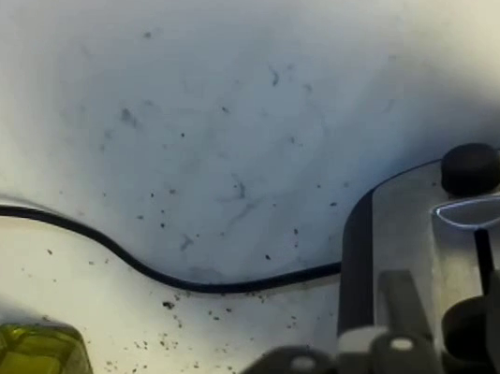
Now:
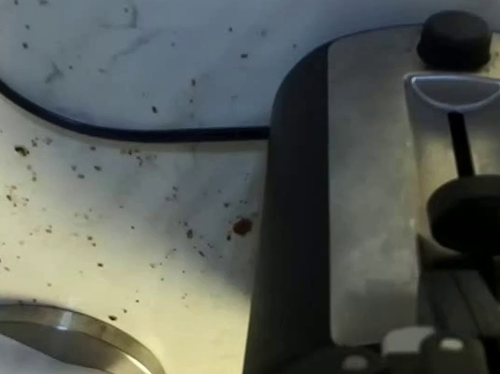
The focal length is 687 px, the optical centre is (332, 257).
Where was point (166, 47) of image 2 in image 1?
[270, 208]
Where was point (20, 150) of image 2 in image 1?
[167, 304]
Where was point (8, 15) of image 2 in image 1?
[148, 205]
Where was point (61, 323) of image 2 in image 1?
out of view
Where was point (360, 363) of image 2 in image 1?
on the gripper
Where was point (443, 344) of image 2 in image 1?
on the gripper
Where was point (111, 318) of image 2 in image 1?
out of view
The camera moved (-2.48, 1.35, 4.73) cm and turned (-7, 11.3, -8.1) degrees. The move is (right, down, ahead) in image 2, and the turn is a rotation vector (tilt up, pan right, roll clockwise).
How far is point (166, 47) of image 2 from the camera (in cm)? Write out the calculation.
Same point in image 1: (270, 208)
Lens distortion: small
Without the rotation = (270, 208) rotated by (7, -11.3, 8.1) degrees = (141, 100)
Parallax in y = 100 - 47 = 53 px
Pixels from centre = 100 - 257 = -157 px
Depth = (focal length · move down - pixels from centre · move ahead) / parallax = (687 · 1.35 - (-157) · 4.73) / 53 = (927.45 - (-742.61)) / 53 = 1670.06 / 53 = 31.5 cm
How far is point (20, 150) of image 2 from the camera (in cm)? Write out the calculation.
Same point in image 1: (167, 304)
Lens distortion: small
Without the rotation = (167, 304) rotated by (7, -11.3, 8.1) degrees = (15, 185)
Parallax in y = 185 - 150 = 35 px
Pixels from centre = 185 - 257 = -72 px
Depth = (focal length · move down - pixels from centre · move ahead) / parallax = (687 · 1.35 - (-72) · 4.73) / 35 = (927.45 - (-340.56)) / 35 = 1268.01 / 35 = 36.2 cm
